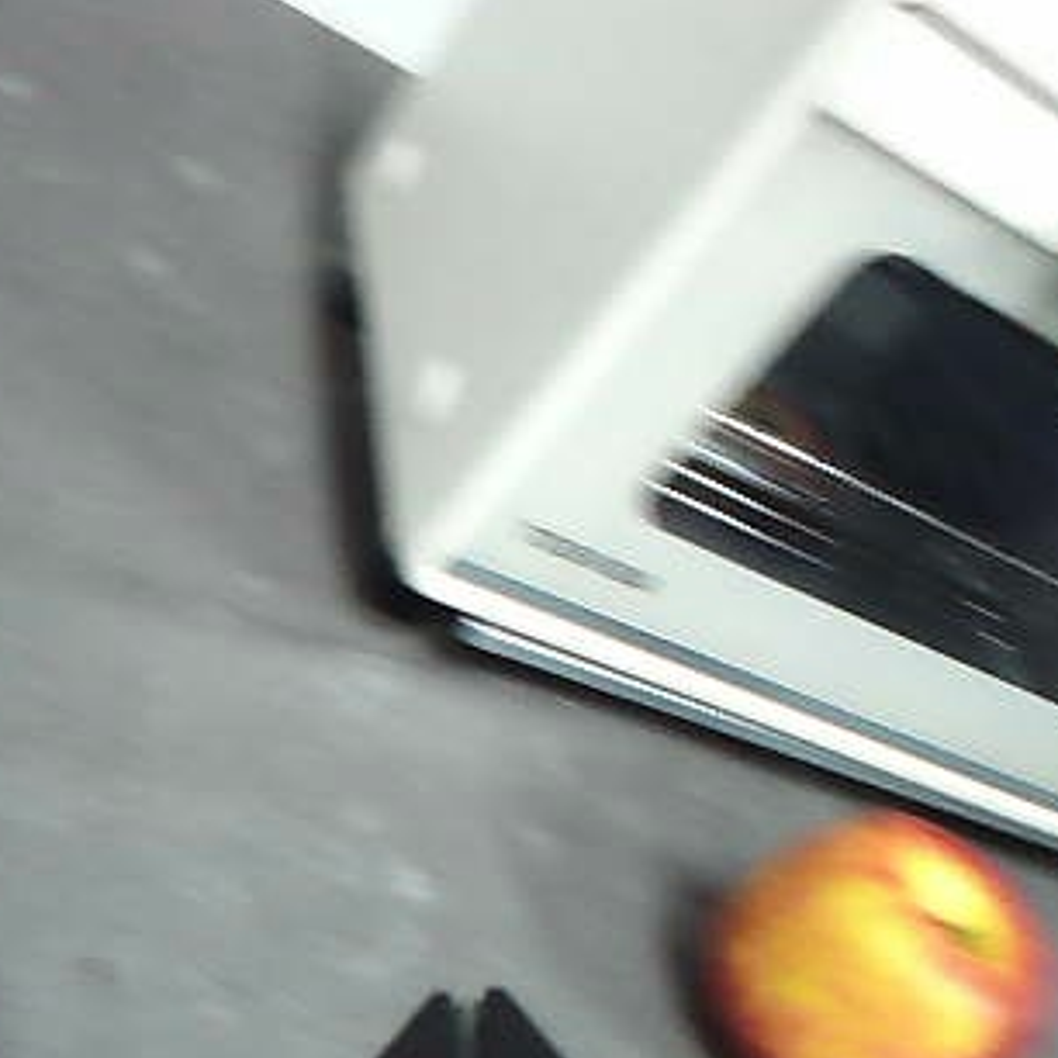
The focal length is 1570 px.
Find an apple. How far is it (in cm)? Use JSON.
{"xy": [879, 966], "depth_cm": 35.1}
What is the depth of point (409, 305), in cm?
44.4
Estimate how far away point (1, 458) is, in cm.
38.5
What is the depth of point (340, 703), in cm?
39.3
